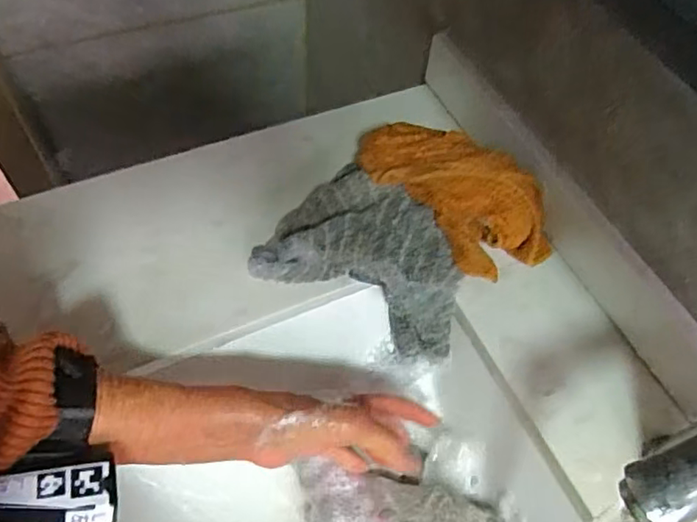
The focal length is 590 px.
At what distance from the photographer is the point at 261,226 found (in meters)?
0.46

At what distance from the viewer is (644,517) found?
0.24 meters

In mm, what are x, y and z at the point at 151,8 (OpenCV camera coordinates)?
(-250, -321, 754)

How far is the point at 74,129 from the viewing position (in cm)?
82.9

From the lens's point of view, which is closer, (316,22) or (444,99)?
(444,99)

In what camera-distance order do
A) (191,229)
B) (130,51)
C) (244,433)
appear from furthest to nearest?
(130,51) → (191,229) → (244,433)

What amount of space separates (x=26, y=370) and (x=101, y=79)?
592mm

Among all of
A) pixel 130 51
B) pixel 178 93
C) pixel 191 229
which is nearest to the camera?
pixel 191 229

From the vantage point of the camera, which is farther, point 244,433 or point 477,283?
point 477,283

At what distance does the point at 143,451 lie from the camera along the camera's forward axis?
350 mm

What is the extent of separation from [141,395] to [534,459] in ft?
0.92

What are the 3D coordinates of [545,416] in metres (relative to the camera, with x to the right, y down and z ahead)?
(0.132, 0.104, 0.390)

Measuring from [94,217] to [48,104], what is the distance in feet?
1.31

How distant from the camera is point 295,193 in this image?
47.4 cm

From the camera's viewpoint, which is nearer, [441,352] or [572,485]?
[572,485]

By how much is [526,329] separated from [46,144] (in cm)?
69.3

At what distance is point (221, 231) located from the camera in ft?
1.52

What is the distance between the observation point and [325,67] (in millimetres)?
959

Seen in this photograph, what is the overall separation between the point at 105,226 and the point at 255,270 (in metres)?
0.13

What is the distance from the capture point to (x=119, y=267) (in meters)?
0.45

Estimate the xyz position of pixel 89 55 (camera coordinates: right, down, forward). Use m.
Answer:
(-0.326, -0.259, 0.751)

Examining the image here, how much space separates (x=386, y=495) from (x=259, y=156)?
0.967 ft

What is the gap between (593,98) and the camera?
0.39 m
